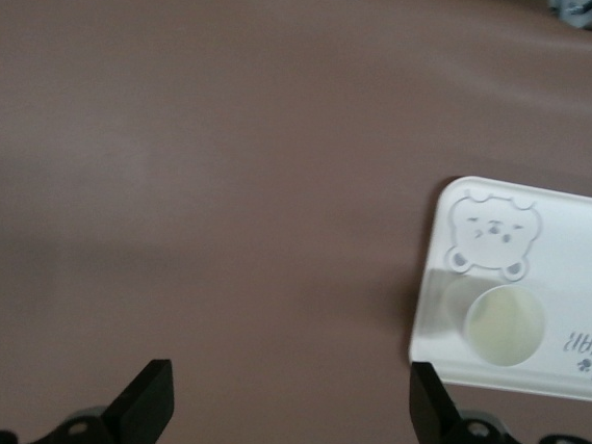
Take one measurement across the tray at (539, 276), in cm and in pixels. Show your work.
Physical size: about 22.5 cm
Endpoints: (525, 392), (551, 191)
Size in pixels = sqrt((551 - 525)^2 + (392 - 191)^2) = 203 px
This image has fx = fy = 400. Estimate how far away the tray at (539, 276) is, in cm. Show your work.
Depth = focal length * physical size / size in pixels = 400 * 22.5 / 203 = 44.3 cm
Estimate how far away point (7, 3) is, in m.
0.382
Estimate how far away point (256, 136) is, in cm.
40.8
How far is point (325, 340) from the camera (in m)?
0.432
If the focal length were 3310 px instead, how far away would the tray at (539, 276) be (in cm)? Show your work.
Depth = focal length * physical size / size in pixels = 3310 * 22.5 / 203 = 366.9 cm
